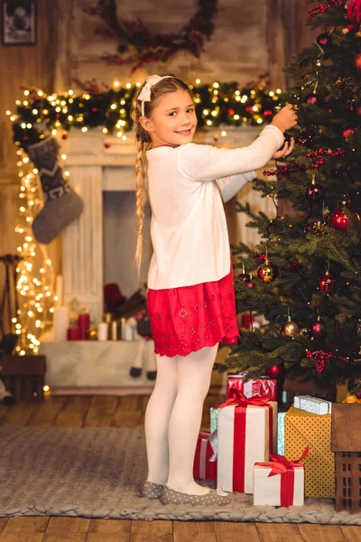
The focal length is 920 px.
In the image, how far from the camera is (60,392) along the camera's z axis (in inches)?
220

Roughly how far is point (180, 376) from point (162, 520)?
475mm

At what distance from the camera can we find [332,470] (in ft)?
10.5

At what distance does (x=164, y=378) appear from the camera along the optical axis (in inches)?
125

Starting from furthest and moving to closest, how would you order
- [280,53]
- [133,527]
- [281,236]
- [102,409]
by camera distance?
[280,53], [102,409], [281,236], [133,527]

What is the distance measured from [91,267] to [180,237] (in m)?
2.93

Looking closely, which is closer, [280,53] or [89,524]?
[89,524]

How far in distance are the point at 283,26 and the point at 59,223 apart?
1.97 metres

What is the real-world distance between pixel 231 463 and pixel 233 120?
291 centimetres

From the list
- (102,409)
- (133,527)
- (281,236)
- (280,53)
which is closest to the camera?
(133,527)

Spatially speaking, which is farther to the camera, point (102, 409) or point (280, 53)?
point (280, 53)

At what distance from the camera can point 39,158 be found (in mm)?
5695

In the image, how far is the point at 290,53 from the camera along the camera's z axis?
612 cm

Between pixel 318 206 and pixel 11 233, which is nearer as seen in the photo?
pixel 318 206

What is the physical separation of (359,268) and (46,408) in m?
2.55

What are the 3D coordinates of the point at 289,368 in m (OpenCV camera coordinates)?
(0.41, 0.37, 3.49)

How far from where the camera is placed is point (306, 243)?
3084 millimetres

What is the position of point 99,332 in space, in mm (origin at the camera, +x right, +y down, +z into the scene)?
(-497, 381, 5680)

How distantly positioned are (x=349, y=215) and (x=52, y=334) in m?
3.02

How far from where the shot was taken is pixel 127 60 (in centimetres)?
600

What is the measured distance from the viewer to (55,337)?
18.7ft

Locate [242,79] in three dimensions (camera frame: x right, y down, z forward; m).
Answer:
(0.41, -1.26, 6.04)

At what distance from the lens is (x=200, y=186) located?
3.05m
